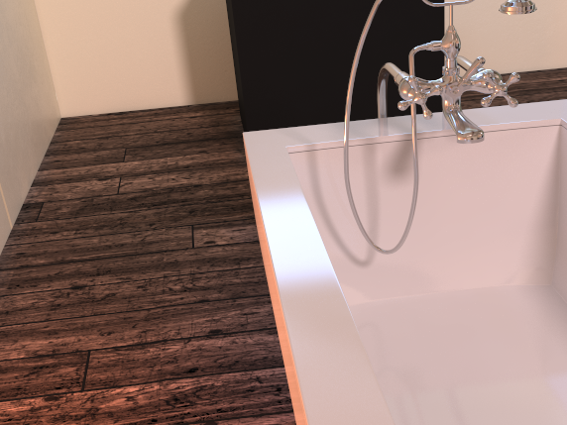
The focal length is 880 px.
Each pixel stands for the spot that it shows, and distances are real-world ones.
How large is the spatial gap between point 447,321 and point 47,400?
3.53 feet

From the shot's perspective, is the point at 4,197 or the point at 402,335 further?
the point at 4,197

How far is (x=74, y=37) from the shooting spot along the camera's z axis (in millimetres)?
4659

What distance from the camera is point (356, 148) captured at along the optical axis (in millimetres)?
1959

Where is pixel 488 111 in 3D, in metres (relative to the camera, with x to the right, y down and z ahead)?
(0.48, -0.24, 2.07)

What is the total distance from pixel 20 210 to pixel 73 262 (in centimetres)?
63

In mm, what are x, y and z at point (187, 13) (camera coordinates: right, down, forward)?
(-501, -1043, 4671)

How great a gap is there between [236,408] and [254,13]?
1.92 meters

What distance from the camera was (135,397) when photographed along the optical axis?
7.42ft

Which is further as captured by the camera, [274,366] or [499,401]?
[274,366]

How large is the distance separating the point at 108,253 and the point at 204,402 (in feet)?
3.42

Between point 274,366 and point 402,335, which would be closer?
point 402,335

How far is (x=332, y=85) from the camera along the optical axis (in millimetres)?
3757

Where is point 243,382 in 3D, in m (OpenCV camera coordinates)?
(-0.10, 0.45, 2.28)

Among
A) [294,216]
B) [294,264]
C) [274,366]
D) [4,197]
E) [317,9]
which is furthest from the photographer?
[317,9]

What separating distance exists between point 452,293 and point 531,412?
0.47 meters

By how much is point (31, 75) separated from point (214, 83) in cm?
104

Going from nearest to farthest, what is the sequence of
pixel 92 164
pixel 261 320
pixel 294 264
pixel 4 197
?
pixel 294 264 → pixel 261 320 → pixel 4 197 → pixel 92 164

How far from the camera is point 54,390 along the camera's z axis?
2.32m

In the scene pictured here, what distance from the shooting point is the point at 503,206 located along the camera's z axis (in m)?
2.02

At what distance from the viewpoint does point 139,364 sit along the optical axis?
2409 millimetres

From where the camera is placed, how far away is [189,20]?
4.69 m

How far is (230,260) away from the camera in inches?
117
